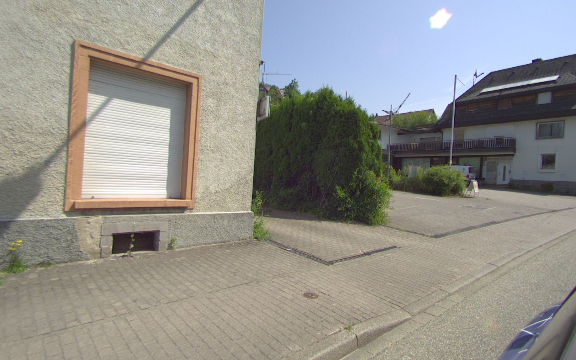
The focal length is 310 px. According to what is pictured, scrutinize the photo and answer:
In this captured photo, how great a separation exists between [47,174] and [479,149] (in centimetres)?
3437

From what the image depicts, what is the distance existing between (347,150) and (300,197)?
7.47 feet

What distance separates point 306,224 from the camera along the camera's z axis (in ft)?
25.8

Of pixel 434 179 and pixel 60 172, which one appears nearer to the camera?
pixel 60 172

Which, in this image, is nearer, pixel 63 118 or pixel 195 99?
pixel 63 118

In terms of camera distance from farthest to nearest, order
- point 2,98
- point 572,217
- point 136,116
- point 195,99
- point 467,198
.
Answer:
point 467,198, point 572,217, point 195,99, point 136,116, point 2,98

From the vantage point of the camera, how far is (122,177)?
481cm

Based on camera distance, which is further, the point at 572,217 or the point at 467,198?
the point at 467,198

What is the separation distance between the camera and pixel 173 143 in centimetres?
534

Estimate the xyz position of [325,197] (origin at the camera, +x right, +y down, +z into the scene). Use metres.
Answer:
(1.15, 0.52, 9.70)

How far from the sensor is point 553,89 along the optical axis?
2789cm

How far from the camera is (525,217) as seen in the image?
36.4 ft

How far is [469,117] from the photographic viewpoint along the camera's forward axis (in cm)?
3247

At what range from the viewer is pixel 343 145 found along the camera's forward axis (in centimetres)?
901

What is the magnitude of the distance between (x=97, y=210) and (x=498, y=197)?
20074 millimetres

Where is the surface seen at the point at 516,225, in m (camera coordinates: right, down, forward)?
(6.75, 1.31, 9.37)

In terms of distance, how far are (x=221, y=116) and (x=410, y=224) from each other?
587 centimetres

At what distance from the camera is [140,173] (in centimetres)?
498

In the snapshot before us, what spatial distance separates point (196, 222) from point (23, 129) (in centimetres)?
267

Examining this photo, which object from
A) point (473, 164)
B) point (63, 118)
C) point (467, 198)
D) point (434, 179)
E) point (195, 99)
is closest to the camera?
point (63, 118)

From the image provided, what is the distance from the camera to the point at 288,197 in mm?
10130

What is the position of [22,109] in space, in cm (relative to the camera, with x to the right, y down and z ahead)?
(-331, -85, 380)

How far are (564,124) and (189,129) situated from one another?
33.5 metres
